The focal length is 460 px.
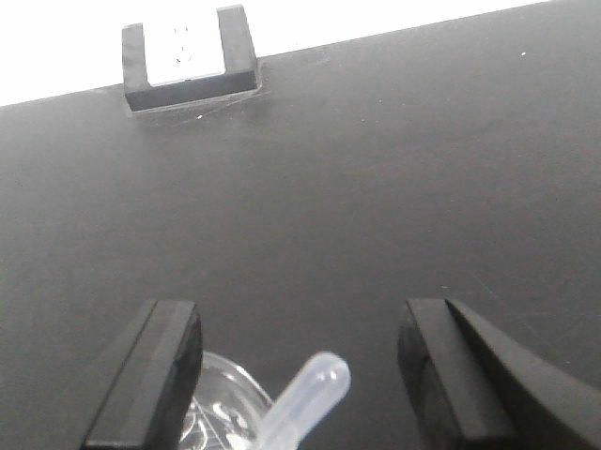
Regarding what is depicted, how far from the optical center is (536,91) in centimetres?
43.1

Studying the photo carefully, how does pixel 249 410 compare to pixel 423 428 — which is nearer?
pixel 423 428

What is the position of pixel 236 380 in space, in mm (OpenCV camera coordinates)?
(-26, 69, 188)

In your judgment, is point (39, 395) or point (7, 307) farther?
point (7, 307)

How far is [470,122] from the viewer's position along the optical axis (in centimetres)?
41.0

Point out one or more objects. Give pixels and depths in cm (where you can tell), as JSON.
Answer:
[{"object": "clear glass beaker", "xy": [220, 402]}, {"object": "black bench", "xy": [377, 168], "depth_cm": 38.0}, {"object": "translucent plastic dropper bulb", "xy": [311, 389], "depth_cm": 11.8}]

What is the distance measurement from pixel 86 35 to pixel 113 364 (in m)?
0.561

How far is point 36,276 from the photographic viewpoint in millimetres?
344

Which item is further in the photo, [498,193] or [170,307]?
[498,193]

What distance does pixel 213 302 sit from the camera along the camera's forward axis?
30.1 centimetres

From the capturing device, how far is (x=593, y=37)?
49.2 cm

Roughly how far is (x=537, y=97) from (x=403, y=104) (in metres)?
0.118

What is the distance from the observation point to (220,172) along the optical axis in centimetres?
41.1

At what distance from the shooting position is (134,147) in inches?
18.31

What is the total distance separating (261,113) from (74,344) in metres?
0.280

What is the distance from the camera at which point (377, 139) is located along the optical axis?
412mm

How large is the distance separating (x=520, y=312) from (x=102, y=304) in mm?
260

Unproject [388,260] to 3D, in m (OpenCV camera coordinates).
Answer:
(0.058, 0.033, 0.303)
